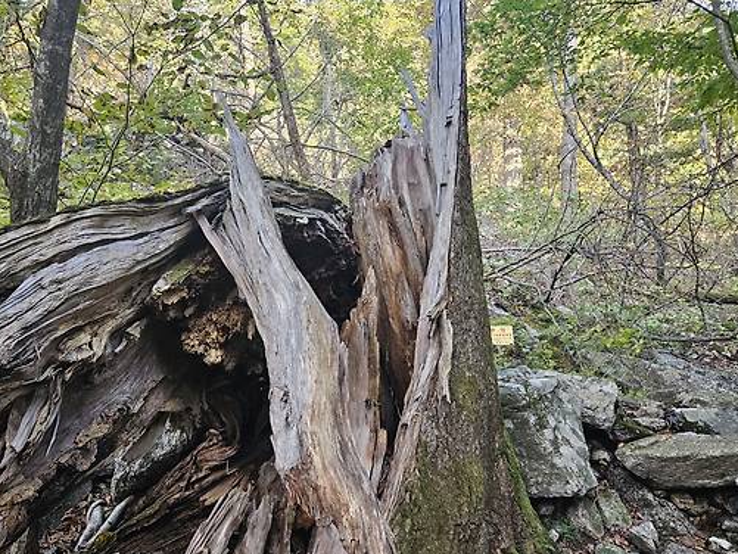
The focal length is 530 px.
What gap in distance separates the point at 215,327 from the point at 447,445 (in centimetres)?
137

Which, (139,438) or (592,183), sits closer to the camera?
(139,438)

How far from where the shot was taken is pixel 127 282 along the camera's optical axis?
2.70 m

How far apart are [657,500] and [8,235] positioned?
424 centimetres

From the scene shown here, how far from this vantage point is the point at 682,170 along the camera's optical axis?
1138cm

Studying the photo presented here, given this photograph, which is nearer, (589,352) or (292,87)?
(589,352)

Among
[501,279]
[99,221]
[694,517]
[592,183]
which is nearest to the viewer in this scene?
[99,221]

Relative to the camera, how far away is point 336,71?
15324 mm

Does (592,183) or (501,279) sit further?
(592,183)

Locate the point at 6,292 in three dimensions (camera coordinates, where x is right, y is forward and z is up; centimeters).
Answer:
(-169, 243, -7)

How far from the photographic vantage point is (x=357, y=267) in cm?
348

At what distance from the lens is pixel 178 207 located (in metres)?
2.95

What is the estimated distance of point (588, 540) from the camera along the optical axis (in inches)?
126

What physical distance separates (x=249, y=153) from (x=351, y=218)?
2.45 ft

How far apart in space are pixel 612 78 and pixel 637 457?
32.8ft

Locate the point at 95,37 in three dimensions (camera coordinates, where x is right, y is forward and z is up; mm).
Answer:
(-3438, 6638, 2997)

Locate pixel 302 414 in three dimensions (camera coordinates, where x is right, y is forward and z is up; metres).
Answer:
(-0.26, 2.07, -0.54)

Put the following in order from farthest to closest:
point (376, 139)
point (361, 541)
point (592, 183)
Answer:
point (592, 183)
point (376, 139)
point (361, 541)

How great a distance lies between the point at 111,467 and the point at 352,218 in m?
2.10

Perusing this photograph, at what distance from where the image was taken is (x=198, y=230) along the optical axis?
294 centimetres

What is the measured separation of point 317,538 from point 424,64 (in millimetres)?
17733

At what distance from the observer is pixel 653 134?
33.3ft

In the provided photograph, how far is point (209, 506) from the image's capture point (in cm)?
286
